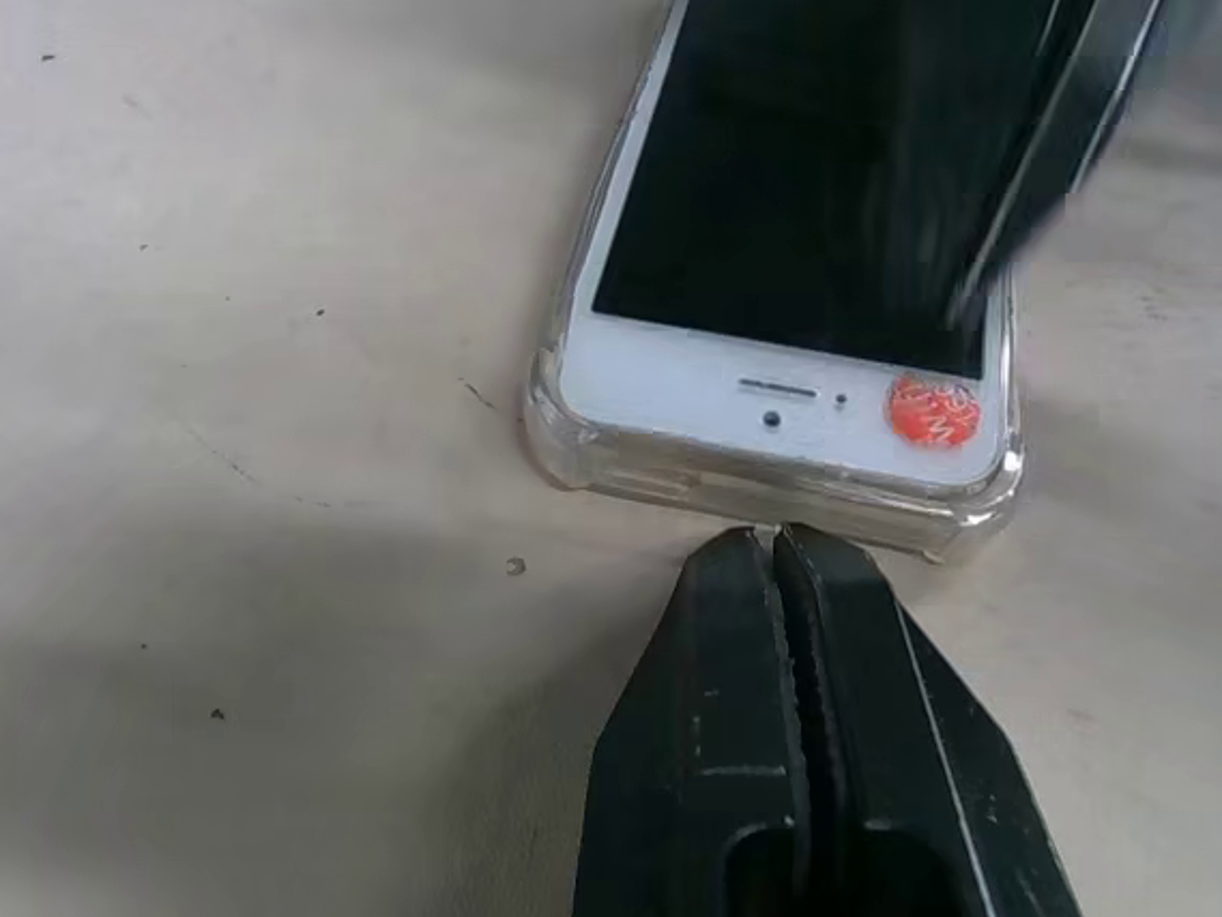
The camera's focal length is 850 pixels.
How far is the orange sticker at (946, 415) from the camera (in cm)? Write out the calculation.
Physical span: about 1.1 cm
Endpoints: (888, 405), (979, 422)
Span in the image = sqrt((979 - 888)^2 + (422 - 405)^2) = 93 px
Distance = focal length * physical span / span in the image = 850 * 1.1 / 93 = 10.1 cm
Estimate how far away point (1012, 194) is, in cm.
8.5
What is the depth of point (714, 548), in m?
0.093
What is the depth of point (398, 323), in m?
0.115
